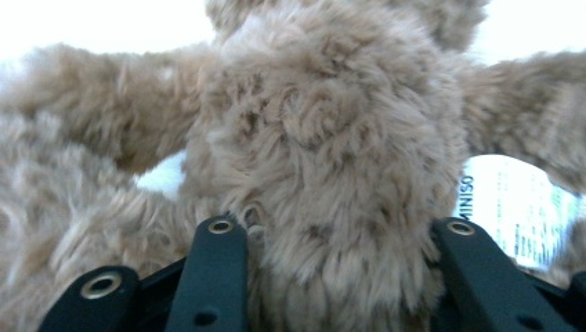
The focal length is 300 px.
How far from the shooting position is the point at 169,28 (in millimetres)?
247

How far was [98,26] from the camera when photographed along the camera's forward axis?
0.839 feet

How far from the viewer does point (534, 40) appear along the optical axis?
20.9cm

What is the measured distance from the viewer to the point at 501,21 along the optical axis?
0.218m

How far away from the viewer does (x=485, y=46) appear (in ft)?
0.683

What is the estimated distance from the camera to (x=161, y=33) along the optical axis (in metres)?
0.245
